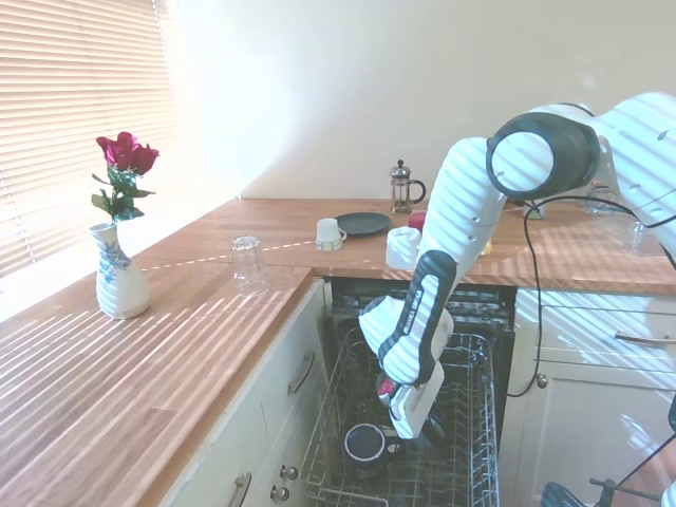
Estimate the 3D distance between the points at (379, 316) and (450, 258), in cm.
22.8
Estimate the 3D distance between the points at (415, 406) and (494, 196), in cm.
44.8
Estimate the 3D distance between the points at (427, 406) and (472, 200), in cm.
46.1
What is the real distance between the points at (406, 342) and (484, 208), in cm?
24.9
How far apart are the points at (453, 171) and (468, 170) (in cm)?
2.4
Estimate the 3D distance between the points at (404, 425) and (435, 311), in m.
0.276
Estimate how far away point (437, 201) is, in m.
0.647
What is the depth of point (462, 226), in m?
0.628
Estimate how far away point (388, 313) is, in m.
0.806
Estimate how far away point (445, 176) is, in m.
0.631
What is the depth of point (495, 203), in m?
0.613
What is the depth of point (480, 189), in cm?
59.9
